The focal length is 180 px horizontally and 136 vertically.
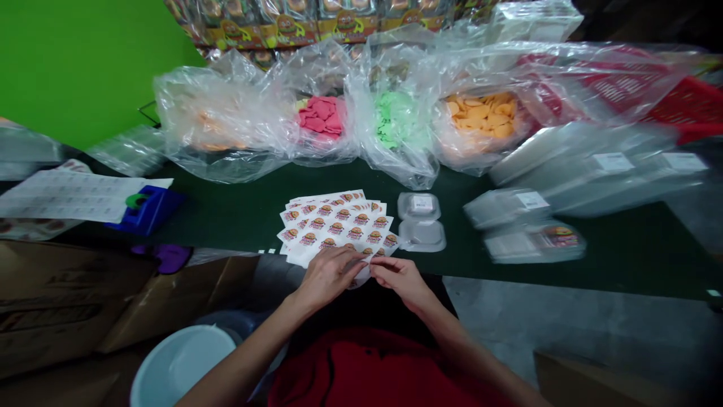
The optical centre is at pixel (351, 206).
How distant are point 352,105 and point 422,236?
1.527 ft

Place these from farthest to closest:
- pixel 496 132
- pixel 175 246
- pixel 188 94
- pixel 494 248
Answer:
pixel 175 246 > pixel 496 132 > pixel 188 94 > pixel 494 248

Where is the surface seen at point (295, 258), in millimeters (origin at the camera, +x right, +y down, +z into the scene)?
(-124, 153, 397)

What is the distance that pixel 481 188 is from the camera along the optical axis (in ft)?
1.620

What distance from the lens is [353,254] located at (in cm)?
33.8

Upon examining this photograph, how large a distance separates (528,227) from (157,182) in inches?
36.30

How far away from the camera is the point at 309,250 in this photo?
40.3 cm

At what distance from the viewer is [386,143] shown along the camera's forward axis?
550mm

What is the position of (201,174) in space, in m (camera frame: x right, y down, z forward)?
(-0.443, -0.124, 0.531)

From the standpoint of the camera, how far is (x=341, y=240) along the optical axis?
41.2 cm

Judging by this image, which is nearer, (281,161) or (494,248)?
(494,248)

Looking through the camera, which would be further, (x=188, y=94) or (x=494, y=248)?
(x=188, y=94)

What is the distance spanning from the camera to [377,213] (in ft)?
1.447

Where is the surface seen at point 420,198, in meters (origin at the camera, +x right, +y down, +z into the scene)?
(0.154, -0.021, 0.398)

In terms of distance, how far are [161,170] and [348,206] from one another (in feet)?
2.050

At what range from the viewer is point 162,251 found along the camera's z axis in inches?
24.01

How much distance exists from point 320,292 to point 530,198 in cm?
41.0

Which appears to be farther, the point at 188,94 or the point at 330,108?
the point at 330,108

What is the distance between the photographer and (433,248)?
0.368m

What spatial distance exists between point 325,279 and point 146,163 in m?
0.701

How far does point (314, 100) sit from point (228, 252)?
2.590 feet

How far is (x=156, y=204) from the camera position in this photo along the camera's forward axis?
0.438 m

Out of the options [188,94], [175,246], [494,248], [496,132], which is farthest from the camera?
[175,246]
